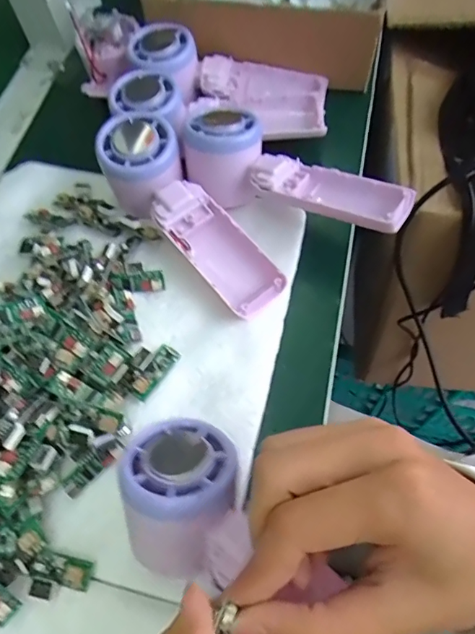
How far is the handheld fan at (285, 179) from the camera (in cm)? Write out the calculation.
Edge pixels: (181, 129), (396, 232)
True span: about 16.5 cm
Span in pixels = sqrt((396 - 181)^2 + (232 - 129)^2) = 238 px
Focal length: about 490 px
Distance from the camera = focal length * true span / span in pixels = 490 * 16.5 / 238 = 34.0 cm
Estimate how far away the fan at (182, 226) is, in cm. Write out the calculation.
Edge pixels: (110, 118), (258, 312)
True span: about 17.2 cm
Span in pixels = sqrt((258 - 110)^2 + (312 - 118)^2) = 244 px
Distance from the camera = focal length * true span / span in pixels = 490 * 17.2 / 244 = 34.5 cm
